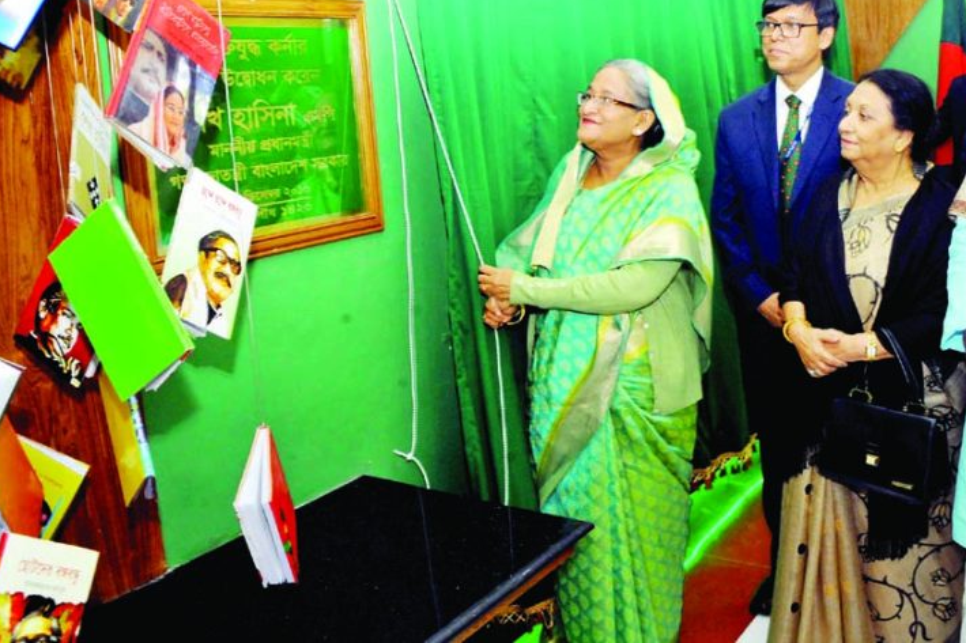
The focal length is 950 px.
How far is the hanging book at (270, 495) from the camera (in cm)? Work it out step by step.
Edges: (254, 434), (297, 581)
True size ≈ 23.2 cm
Size in the image = √((297 − 254)² + (581 − 434)²) = 153 px
Distance from the camera = focal length × true size / size in the image = 950 × 23.2 / 153 = 144.1 cm
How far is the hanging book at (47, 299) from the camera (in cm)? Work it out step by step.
Edges: (61, 221), (84, 388)
True size ≈ 24.3 cm
Size in the image = √((84 − 61)² + (388 − 221)²) = 169 px
Distance from the camera = focal length × true size / size in the image = 950 × 24.3 / 169 = 136.6 cm
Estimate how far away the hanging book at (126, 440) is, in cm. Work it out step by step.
Edges: (103, 373), (132, 504)
True size ≈ 20.8 cm
Size in the image = √((132 − 103)² + (504 − 373)²) = 134 px
Distance from the camera = focal length × true size / size in the image = 950 × 20.8 / 134 = 147.5 cm
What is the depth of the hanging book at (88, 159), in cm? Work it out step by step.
Edges: (82, 84), (80, 219)
True size ≈ 20.7 cm
Size in the image = √((82 − 80)² + (219 − 84)²) = 135 px
Distance from the camera = focal length × true size / size in the image = 950 × 20.7 / 135 = 145.7 cm
